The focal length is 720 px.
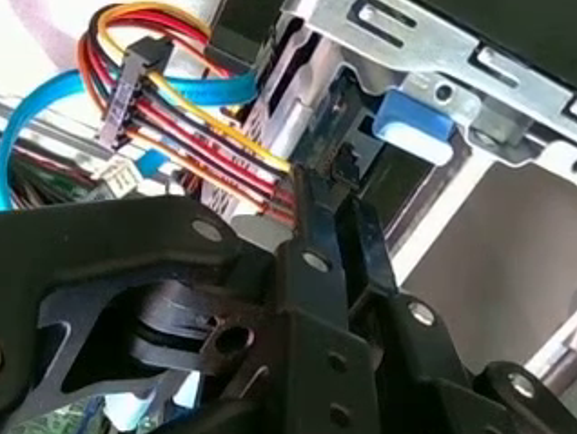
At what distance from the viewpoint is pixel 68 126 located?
0.31 metres

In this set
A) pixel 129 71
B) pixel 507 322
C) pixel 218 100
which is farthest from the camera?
pixel 507 322

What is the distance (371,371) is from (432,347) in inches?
0.95

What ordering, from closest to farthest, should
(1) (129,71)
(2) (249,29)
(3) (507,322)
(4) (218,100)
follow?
(2) (249,29) < (1) (129,71) < (4) (218,100) < (3) (507,322)

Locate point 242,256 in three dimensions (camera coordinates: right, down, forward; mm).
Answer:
(-8, 7, 117)

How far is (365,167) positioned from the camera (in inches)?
6.34

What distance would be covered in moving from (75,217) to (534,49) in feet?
0.27

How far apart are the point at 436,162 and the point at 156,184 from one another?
0.16m

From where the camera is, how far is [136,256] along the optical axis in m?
0.10

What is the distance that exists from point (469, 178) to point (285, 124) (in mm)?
43

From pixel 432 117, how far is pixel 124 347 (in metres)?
0.08

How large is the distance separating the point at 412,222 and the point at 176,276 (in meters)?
0.08

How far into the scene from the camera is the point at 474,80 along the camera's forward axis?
0.444 feet

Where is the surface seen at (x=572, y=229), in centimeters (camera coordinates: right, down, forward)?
(8.1, 0.4, 20.6)

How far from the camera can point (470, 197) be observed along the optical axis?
27.8cm

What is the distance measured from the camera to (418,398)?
102 mm

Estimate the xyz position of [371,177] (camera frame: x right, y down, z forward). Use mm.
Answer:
(18, -9, 163)

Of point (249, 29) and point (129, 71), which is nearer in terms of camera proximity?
point (249, 29)

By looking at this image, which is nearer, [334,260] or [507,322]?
[334,260]

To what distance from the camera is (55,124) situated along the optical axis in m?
0.31

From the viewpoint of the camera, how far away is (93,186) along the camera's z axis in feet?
0.96

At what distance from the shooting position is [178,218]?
0.11 meters

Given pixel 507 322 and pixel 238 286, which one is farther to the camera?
pixel 507 322
